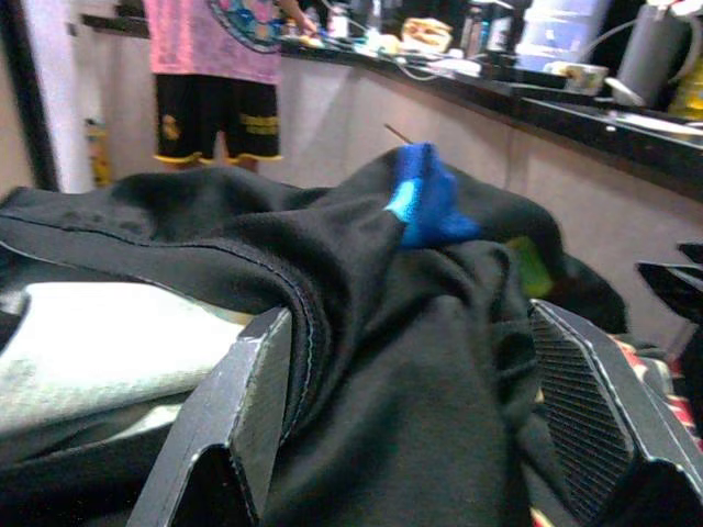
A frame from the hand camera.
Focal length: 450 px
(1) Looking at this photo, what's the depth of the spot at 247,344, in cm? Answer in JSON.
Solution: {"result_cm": 8.6}
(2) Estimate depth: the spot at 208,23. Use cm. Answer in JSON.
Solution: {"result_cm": 103.6}
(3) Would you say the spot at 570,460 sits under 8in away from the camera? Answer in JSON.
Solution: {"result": true}
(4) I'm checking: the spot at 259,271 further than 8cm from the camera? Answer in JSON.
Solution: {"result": true}
